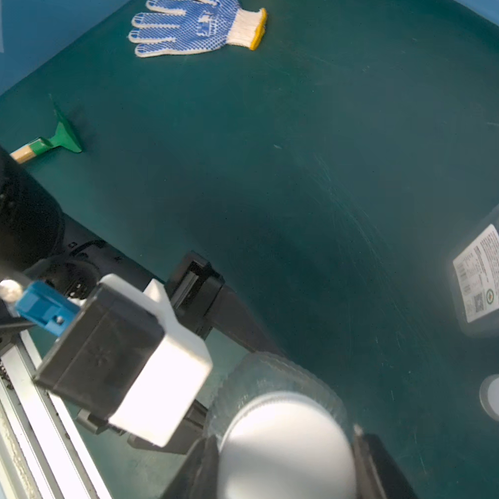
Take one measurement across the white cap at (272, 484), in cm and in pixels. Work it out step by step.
Actual size ~ 3.5 cm
Endpoints: (218, 486), (355, 483)
Apparent size = sqrt((355 - 218)**2 + (486 - 483)**2) = 137 px
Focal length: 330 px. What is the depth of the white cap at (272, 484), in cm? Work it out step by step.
Depth = focal length * actual size / apparent size = 330 * 3.5 / 137 = 8.4 cm
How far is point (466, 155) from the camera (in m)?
0.408
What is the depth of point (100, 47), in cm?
54.8
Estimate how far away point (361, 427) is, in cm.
33.0
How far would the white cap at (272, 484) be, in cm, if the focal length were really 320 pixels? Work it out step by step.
Depth = focal length * actual size / apparent size = 320 * 3.5 / 137 = 8.2 cm
